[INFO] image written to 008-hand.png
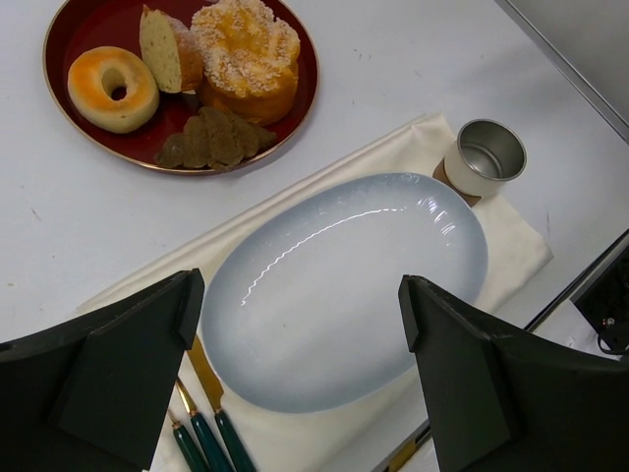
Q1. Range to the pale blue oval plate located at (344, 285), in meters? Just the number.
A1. 0.402

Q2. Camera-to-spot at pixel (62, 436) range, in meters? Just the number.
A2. 0.074

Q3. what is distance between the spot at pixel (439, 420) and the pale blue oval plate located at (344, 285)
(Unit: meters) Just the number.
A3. 0.291

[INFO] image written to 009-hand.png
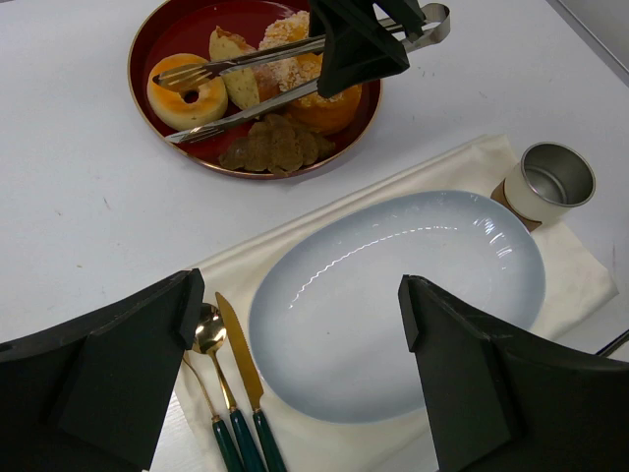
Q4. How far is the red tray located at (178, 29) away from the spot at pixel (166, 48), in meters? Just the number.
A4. 0.037

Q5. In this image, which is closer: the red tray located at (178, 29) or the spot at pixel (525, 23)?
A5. red tray located at (178, 29)

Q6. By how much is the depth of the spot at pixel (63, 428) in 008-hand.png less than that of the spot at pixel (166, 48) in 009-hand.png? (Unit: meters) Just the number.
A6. 0.407

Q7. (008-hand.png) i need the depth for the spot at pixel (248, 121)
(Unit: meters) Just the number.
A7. 0.410

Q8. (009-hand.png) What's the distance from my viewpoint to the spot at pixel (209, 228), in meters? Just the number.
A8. 0.405

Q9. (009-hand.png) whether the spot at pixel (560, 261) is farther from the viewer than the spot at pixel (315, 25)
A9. Yes.

